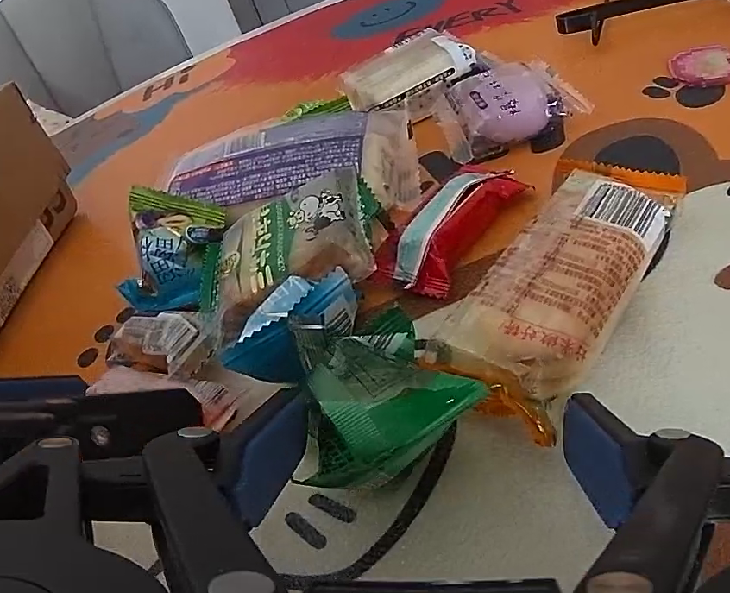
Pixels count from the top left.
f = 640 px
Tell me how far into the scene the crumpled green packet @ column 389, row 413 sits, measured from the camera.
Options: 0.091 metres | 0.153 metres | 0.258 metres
0.153 metres
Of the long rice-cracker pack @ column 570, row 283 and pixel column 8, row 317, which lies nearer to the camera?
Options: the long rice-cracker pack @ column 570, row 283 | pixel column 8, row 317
the long rice-cracker pack @ column 570, row 283
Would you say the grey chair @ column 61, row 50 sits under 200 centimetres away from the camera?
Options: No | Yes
Yes
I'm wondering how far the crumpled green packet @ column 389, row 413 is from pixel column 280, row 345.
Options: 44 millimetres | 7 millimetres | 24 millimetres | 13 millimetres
44 millimetres
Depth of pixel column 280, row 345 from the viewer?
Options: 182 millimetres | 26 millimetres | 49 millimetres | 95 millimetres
182 millimetres
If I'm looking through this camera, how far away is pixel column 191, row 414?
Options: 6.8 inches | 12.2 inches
6.8 inches
